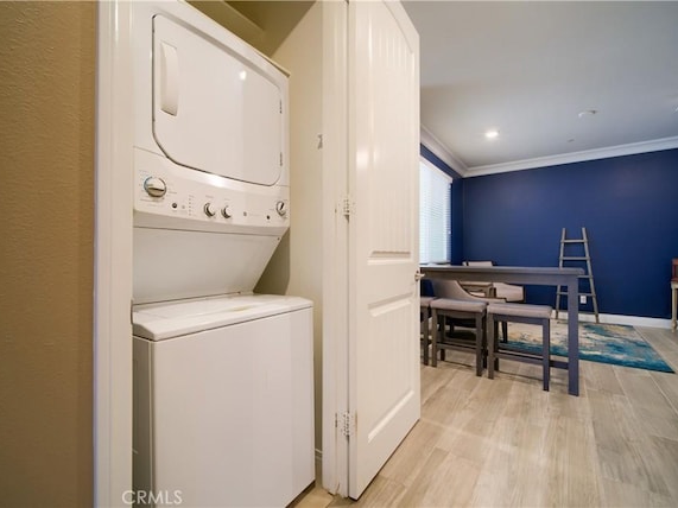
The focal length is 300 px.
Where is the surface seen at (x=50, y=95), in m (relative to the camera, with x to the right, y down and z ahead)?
(-0.50, -0.27, 0.52)

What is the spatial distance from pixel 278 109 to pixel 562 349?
3414 millimetres

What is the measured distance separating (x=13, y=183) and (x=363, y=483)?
1.43m

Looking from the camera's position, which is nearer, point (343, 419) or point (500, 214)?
point (343, 419)

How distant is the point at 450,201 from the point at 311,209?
4.15 metres

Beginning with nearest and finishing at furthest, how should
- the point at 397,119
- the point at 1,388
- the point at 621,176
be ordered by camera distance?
the point at 1,388
the point at 397,119
the point at 621,176

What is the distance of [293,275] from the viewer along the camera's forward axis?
142 centimetres

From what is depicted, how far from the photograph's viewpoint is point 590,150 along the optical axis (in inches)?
169

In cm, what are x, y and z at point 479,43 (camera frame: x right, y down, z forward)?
(101, -152, 219)

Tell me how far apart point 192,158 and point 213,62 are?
0.37 m

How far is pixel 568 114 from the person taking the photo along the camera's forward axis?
325cm

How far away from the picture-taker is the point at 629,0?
182cm

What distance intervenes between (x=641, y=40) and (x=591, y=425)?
261 centimetres

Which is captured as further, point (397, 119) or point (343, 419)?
point (397, 119)

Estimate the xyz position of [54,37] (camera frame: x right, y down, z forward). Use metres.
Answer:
(-0.50, -0.38, 0.53)

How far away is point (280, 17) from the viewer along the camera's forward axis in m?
1.49

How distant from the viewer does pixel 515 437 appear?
5.32 ft

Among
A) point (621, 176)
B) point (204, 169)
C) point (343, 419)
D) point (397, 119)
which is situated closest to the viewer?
point (204, 169)

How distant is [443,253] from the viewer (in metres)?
4.69

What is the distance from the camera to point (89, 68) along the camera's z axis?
56 cm

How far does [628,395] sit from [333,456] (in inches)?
86.7

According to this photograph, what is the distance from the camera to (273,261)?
1.49 meters

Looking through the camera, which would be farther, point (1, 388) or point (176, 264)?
point (176, 264)
